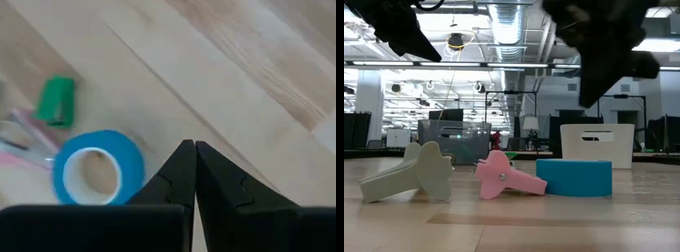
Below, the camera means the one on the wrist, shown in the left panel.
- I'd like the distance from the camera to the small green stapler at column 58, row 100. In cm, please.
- 19.1 centimeters
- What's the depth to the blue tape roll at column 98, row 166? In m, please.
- 0.207 meters
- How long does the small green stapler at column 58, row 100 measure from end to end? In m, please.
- 0.038 meters
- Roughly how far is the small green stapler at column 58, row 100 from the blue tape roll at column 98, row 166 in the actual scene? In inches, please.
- 2.3 inches
